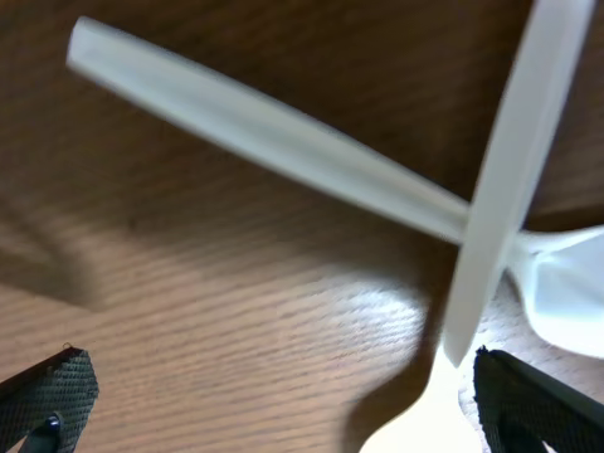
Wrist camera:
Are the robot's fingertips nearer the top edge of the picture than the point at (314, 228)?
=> No.
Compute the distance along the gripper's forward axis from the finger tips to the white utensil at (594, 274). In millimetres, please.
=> Roughly 10 millimetres.
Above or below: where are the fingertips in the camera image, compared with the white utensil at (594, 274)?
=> In the camera image, the fingertips are below the white utensil at (594, 274).
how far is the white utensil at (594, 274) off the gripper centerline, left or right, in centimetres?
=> Close to 7.5 centimetres to the right.
